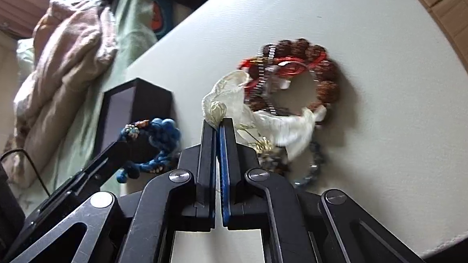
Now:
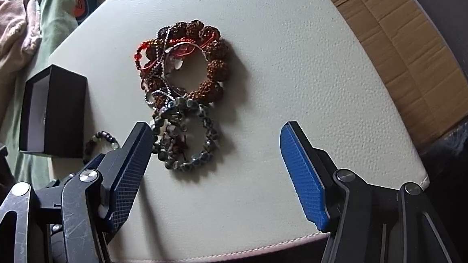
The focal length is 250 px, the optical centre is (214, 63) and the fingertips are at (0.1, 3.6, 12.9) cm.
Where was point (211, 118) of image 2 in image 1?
[318, 141]
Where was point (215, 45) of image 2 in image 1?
[326, 65]
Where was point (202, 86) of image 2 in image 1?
[311, 108]
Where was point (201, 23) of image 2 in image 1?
[307, 41]
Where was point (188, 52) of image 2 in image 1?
[296, 72]
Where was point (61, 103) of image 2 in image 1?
[145, 117]
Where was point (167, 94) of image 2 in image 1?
[272, 115]
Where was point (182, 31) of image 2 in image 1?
[288, 49]
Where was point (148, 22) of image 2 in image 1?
[243, 38]
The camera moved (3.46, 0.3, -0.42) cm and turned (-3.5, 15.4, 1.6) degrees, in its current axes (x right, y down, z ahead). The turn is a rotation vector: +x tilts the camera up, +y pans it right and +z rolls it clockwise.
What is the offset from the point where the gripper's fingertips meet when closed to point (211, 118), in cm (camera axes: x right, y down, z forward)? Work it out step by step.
Match in image 1: (318, 141)
Lens distortion: too large to triangulate
Depth ≈ 20.2 cm
Right of the camera = (x − centre x) × depth ÷ focal length = (211 − 214) × 20.2 ÷ 250 = -0.2 cm
Down from the camera = (y − centre y) × depth ÷ focal length = (118 − 63) × 20.2 ÷ 250 = 4.4 cm
From the fingertips = (right, down, depth) − fingertips = (-0.2, 4.4, 20.2) − (0.1, 3.6, 12.9) = (-0.3, 0.8, 7.3) cm
Would the fingertips close on that exact spot? no
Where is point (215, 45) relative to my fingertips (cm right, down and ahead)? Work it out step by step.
Match in image 1: (326, 65)
Lens distortion: too large to triangulate
Depth ≈ 20.1 cm
Right of the camera = (x − centre x) × depth ÷ focal length = (215 − 214) × 20.1 ÷ 250 = 0.1 cm
Down from the camera = (y − centre y) × depth ÷ focal length = (45 − 63) × 20.1 ÷ 250 = -1.4 cm
From the fingertips = (right, down, depth) − fingertips = (0.1, -1.4, 20.1) − (0.1, 3.6, 12.9) = (0.0, -5.0, 7.2) cm
Would the fingertips close on that exact spot? no
